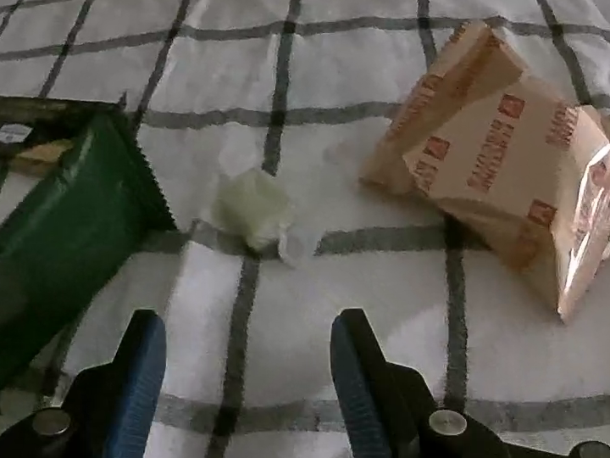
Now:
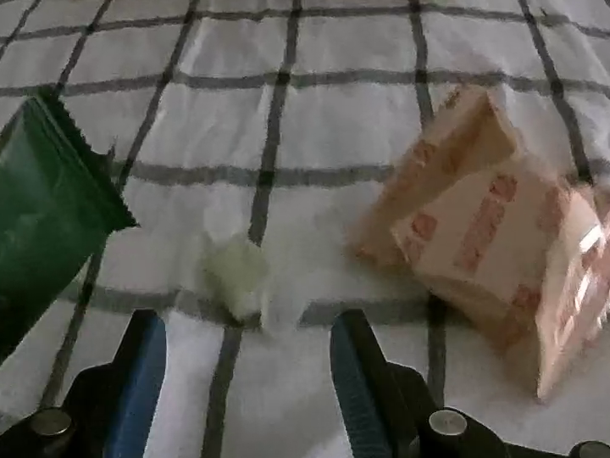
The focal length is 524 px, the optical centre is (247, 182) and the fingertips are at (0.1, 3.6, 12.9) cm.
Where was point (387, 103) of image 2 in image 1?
[393, 48]
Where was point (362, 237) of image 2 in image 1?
[375, 167]
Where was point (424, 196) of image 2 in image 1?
[434, 122]
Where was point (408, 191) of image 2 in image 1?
[418, 120]
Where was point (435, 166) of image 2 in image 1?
[443, 94]
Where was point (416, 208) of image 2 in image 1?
[427, 134]
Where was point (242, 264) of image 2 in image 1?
[257, 196]
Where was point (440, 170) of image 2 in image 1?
[449, 97]
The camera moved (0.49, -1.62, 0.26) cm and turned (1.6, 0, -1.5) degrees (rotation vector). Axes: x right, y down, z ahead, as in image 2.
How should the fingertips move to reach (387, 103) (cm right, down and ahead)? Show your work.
Match in image 1: (393, 48)
Lens distortion: too large to triangulate
Depth by eye ≈ 20.0 cm
Right of the camera ≈ 5.5 cm
Down from the camera ≈ -3.1 cm
From the fingertips = (right, down, depth) - fingertips = (5.5, -3.1, 20.0) - (0.1, 3.6, 12.9) = (5.4, -6.7, 7.1) cm
Between the fingers? no
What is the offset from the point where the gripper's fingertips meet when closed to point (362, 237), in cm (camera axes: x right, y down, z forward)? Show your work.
Match in image 1: (375, 167)
Lens distortion: small
Corrected for the turn = (375, 167) rotated by (-1.6, 0, 1.5) degrees = (375, 185)
Shift in y = 185 - 237 = -52 px
Pixels from centre = 185 - 182 = 3 px
Depth = (focal length * move down - pixels from centre * move ahead) / shift = (524 * (-1.62) - 3 * 0.26) / (-52) = (-848.88 - 0.78) / (-52) = -849.66 / (-52) = 16.3 cm
Right of the camera = (x - centre x) * depth / focal length = (362 - 247) * 16.3 / 524 = 3.6 cm
Down from the camera = (y - centre y) * depth / focal length = (237 - 182) * 16.3 / 524 = 1.7 cm
From the fingertips = (right, down, depth) - fingertips = (3.6, 1.7, 16.3) - (0.1, 3.6, 12.9) = (3.5, -1.9, 3.4) cm
Between the fingers? no
